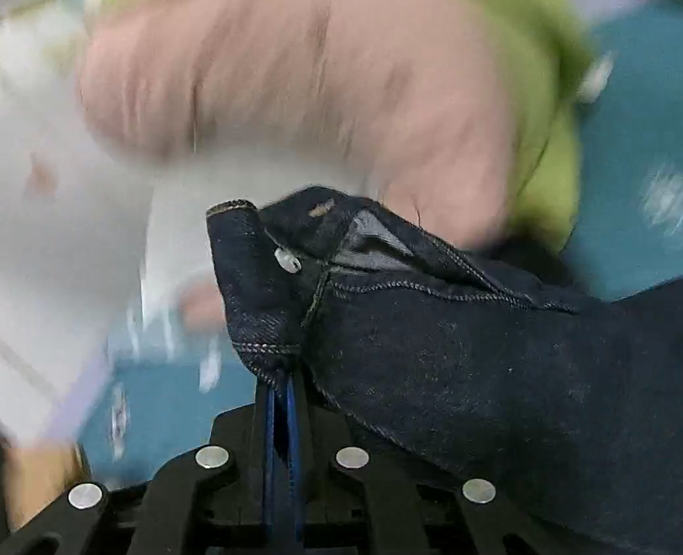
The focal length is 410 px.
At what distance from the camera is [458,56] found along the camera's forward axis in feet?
0.87

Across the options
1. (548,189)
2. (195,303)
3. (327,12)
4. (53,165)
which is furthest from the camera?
(53,165)

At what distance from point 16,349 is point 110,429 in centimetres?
25.4

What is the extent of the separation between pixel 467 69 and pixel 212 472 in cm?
30.4

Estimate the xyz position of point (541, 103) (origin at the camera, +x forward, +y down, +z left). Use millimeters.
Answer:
(331, -163, -198)

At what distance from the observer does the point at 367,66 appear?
256mm

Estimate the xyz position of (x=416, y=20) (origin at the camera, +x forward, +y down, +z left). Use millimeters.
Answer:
(255, -188, -63)

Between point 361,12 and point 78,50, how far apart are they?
91.9cm

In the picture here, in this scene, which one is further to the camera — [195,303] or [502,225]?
[195,303]

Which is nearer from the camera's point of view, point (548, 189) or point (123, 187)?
point (548, 189)

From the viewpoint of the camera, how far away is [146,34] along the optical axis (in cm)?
30.2

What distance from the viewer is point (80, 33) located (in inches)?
29.95

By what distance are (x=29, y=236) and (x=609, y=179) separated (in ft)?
3.04

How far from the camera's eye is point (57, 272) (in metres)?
0.67

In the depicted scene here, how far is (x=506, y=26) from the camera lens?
0.29m

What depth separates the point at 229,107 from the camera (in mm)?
319

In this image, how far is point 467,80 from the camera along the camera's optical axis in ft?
0.88
